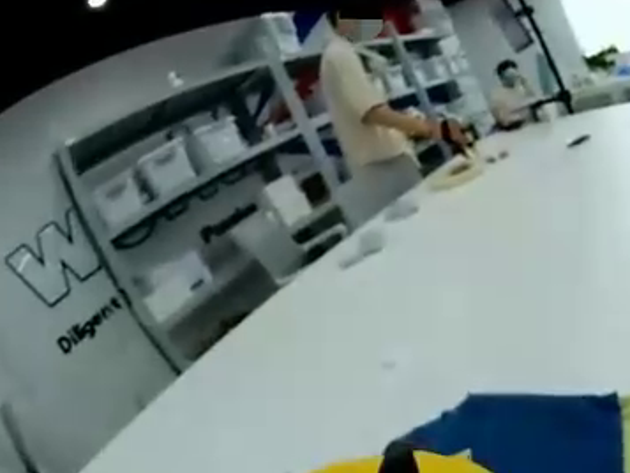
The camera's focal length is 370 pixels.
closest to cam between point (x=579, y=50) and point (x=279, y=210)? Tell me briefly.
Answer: Should be point (x=279, y=210).
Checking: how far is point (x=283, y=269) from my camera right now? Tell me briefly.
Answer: Somewhere near 1.95 meters.
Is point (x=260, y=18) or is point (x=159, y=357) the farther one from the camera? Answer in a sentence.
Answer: Point (x=260, y=18) is the farther one.
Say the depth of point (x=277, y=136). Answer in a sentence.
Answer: It's 2.41 meters away.
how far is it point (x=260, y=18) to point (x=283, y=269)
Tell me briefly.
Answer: approx 2.08 meters
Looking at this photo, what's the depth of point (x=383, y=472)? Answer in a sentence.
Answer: I'd estimate 0.09 meters.
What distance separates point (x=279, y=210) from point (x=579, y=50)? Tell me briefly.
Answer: About 4.81 meters, straight-line.
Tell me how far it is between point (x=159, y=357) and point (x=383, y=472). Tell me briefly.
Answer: Roughly 2.58 meters in a straight line.
